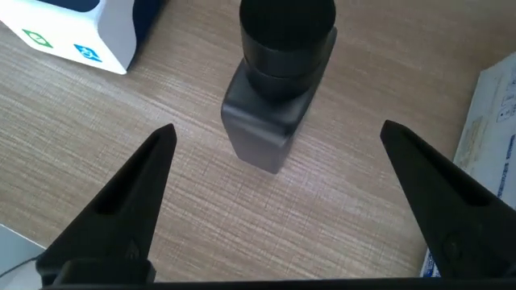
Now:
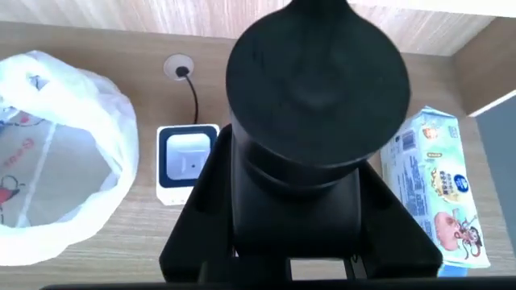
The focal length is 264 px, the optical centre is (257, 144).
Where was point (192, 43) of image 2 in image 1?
out of view
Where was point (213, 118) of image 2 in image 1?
out of view
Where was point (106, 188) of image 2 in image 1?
out of view
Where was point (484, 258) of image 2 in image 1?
out of view
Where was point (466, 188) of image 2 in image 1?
out of view
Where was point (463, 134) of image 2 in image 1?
out of view
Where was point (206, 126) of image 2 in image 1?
out of view
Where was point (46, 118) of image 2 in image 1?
out of view
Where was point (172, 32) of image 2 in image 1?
out of view
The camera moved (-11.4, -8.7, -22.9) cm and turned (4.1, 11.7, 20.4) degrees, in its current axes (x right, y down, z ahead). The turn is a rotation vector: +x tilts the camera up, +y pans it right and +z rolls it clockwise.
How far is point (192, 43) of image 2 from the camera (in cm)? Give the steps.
Same point in image 1: out of view, so can't triangulate
Depth by eye ≈ 53.1 cm
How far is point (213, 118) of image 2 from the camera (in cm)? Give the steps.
Same point in image 1: out of view, so can't triangulate
Depth by eye ≈ 47.6 cm
